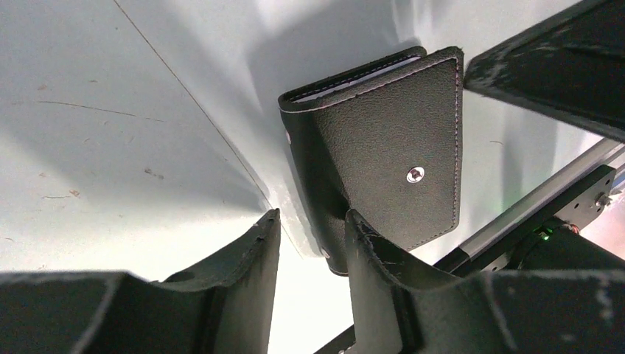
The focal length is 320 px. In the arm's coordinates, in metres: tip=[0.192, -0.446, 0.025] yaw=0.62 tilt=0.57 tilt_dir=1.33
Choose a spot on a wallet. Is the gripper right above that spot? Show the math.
Wallet: pixel (371, 121)
Spot straight below the gripper: (310, 217)
Error right in the picture ≈ 0.024 m
Error up in the picture ≈ 0.047 m
Picture right, in the arm's axes = (cos(yaw), sin(yaw)) = (cos(0.62), sin(0.62)) = (0.814, 0.581)
Picture up, in the arm's axes = (-sin(yaw), cos(yaw)) = (-0.581, 0.814)
Move = error right × picture right + error up × picture up = 0.024 × (0.814, 0.581) + 0.047 × (-0.581, 0.814) = (-0.008, 0.052) m
New position = tip + move = (0.192, -0.446) + (-0.008, 0.052) = (0.184, -0.394) m
Length of the move = √((-0.008)² + 0.052²) = 0.053 m
Lined up (within 0.02 m)? 0.053 ≥ 0.02, so no
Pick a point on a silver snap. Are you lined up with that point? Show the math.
Silver snap: pixel (415, 175)
Spot straight below the gripper: (310, 217)
Error right in the picture ≈ 0.050 m
Error up in the picture ≈ 0.016 m
Picture right, in the arm's axes = (cos(yaw), sin(yaw)) = (cos(0.62), sin(0.62)) = (0.814, 0.581)
Picture up, in the arm's axes = (-sin(yaw), cos(yaw)) = (-0.581, 0.814)
Move = error right × picture right + error up × picture up = 0.050 × (0.814, 0.581) + 0.016 × (-0.581, 0.814) = (0.031, 0.042) m
New position = tip + move = (0.192, -0.446) + (0.031, 0.042) = (0.223, -0.404) m
Length of the move = √(0.031² + 0.042²) = 0.052 m
Lined up (within 0.02 m)? 0.052 ≥ 0.02, so no
